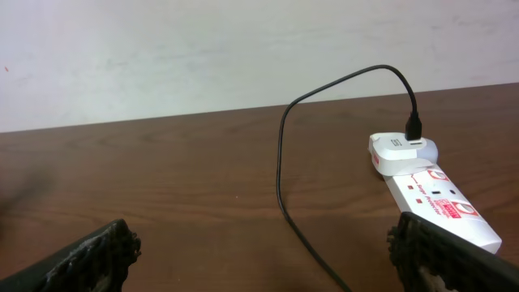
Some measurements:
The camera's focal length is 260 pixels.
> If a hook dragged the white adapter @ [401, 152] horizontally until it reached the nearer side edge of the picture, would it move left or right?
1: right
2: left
1
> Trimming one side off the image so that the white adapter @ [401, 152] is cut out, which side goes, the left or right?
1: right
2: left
1
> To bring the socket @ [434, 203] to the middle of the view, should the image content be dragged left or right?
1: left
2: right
1
